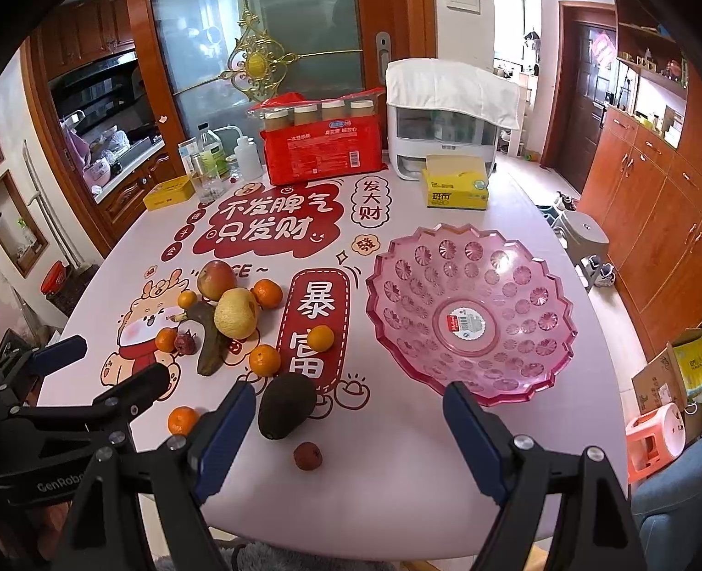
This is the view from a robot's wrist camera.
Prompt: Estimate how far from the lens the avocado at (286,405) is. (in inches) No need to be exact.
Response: 10

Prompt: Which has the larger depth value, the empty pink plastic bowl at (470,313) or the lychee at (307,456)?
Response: empty pink plastic bowl

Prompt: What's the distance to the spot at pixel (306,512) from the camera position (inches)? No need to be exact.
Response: 9

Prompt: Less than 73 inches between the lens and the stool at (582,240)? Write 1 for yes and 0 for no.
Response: 1

